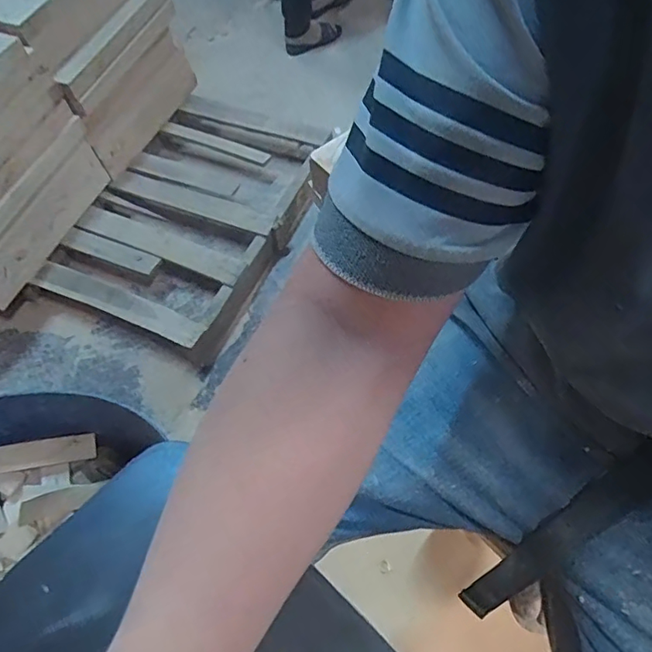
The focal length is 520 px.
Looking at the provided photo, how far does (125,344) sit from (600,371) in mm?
1325

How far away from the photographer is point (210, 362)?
137.1 cm

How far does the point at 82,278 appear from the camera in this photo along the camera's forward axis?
141.9cm

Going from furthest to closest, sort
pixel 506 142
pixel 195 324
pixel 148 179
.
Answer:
pixel 148 179
pixel 195 324
pixel 506 142

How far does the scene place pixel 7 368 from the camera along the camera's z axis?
1405 millimetres

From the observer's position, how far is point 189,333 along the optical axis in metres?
1.28

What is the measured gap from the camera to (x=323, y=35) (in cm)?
203.2

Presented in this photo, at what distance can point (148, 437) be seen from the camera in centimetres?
109.9

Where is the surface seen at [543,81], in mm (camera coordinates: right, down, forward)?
(74, -83, 177)

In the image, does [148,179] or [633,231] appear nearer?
[633,231]

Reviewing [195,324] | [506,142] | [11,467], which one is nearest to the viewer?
[506,142]

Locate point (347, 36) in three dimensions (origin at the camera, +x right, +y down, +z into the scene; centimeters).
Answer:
(8.8, -119.5, 214.4)

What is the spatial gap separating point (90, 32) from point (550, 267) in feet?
4.66

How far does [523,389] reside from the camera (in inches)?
13.92

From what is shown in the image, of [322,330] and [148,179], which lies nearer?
[322,330]

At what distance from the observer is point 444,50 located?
0.18 meters

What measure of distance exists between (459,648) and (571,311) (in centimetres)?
86.0

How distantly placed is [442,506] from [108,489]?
241mm

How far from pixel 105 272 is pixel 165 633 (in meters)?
1.43

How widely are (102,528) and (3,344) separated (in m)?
1.31

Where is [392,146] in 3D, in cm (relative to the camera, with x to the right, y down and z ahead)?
(2.5, -6.8, 19.6)

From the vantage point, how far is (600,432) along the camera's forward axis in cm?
32.9
